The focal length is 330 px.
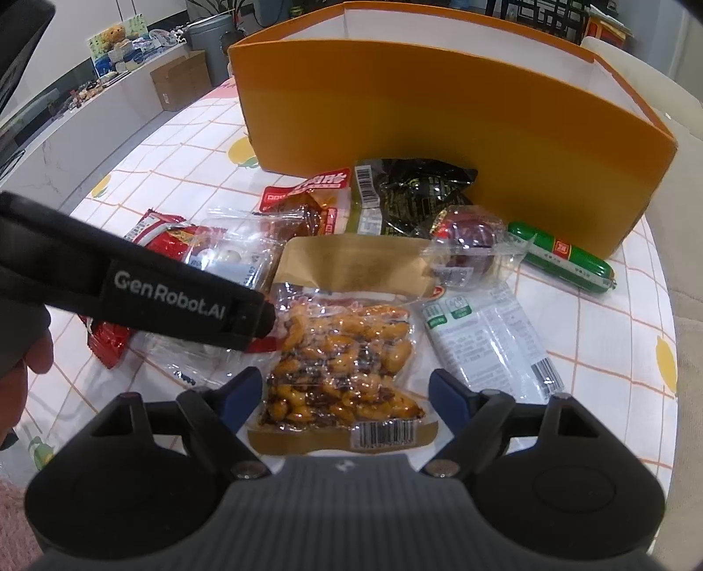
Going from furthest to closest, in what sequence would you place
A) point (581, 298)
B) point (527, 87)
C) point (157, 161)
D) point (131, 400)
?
point (157, 161) → point (581, 298) → point (527, 87) → point (131, 400)

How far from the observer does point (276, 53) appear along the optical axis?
0.510ft

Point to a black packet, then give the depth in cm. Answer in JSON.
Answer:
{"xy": [418, 193], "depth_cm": 18.0}

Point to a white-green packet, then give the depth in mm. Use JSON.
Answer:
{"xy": [483, 343], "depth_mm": 152}

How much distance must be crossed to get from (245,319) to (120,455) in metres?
0.056

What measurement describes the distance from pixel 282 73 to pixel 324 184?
80 mm

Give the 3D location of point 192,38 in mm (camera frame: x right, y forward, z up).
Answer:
(-778, 1129, 1300)

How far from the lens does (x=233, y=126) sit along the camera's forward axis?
30.1 cm

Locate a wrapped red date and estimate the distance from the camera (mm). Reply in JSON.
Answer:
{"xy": [470, 246], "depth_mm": 147}

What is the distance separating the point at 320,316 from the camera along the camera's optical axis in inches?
5.90

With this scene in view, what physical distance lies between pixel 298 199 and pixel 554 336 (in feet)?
0.577

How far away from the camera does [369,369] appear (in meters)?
0.138

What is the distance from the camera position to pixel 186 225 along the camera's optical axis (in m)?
0.210

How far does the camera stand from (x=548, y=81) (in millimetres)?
114

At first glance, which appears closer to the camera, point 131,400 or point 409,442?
point 131,400

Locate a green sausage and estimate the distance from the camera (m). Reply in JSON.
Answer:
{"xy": [563, 259], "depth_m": 0.168}

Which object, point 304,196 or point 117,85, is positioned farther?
point 117,85

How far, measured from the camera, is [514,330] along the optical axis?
15.3cm

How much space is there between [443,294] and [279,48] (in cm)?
17.3

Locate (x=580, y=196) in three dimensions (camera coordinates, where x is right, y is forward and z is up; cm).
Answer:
(14.2, 15.7, 6.2)

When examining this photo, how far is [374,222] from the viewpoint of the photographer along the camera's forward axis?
209mm
